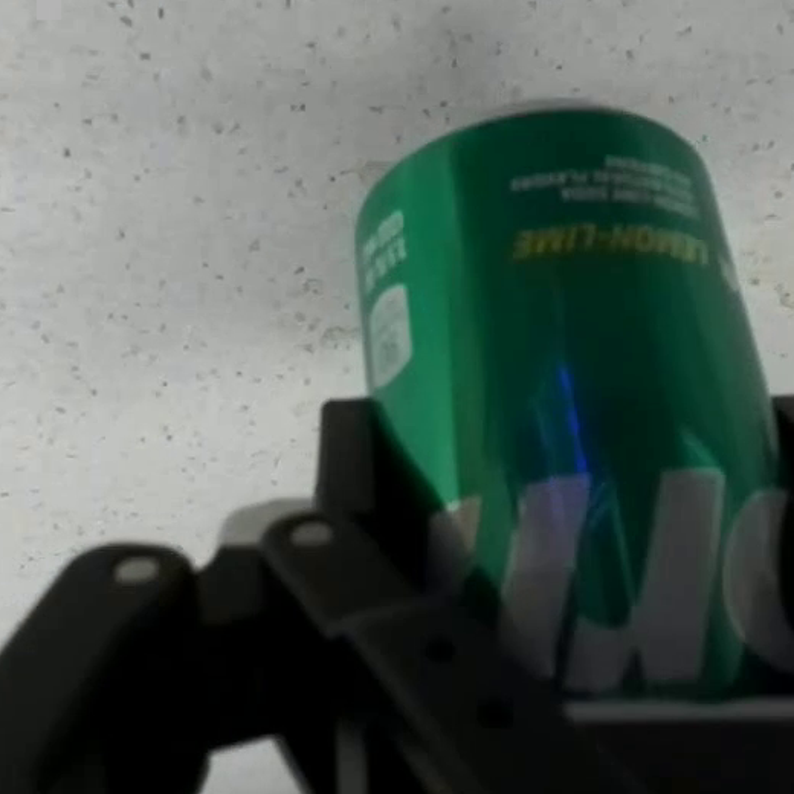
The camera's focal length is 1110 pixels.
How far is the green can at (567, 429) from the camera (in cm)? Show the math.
Real span: about 4.7 cm
Endpoints: (412, 470), (762, 378)
Apparent span = sqrt((762 - 412)^2 + (470 - 378)^2) = 362 px
Distance = focal length * real span / apparent span = 1110 * 4.7 / 362 = 14.4 cm
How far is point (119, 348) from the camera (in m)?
0.33
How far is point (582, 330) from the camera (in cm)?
13.7
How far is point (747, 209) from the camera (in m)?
0.33
